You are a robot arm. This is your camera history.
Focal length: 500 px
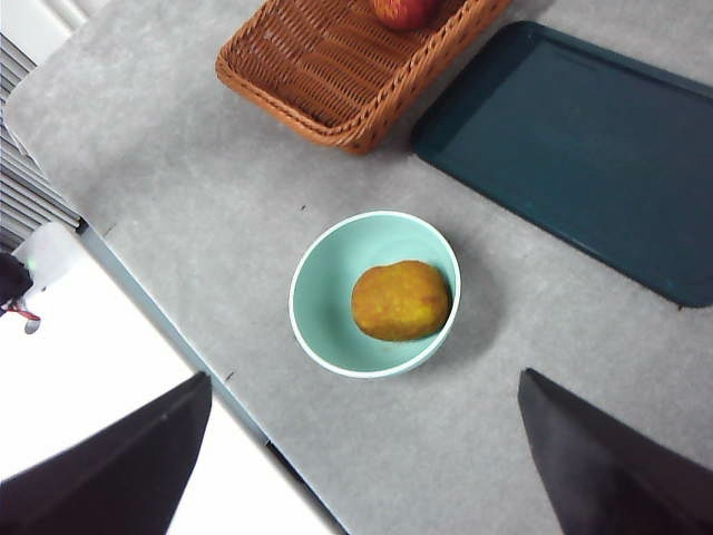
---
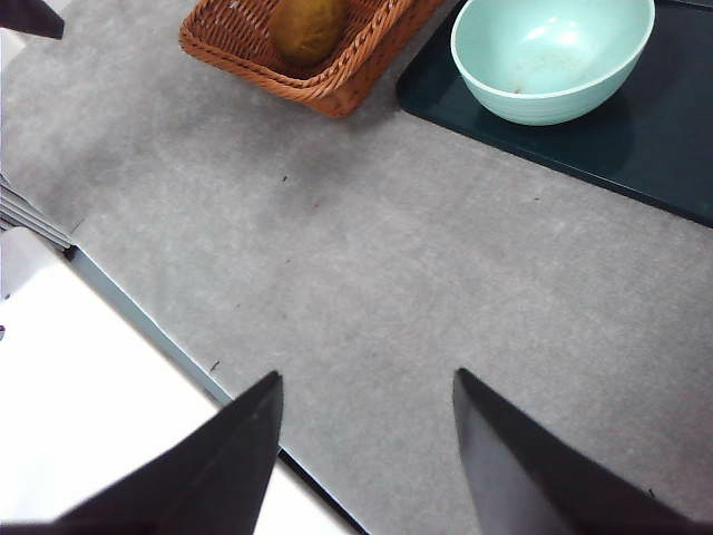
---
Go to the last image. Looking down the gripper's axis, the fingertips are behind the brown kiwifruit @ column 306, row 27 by 35.3 cm.
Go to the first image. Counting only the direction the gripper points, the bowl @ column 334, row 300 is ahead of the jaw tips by 24.6 cm.
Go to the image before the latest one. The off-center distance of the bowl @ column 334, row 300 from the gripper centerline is 2.4 cm to the left.
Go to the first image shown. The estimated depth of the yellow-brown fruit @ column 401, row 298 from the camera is 34.0 cm.
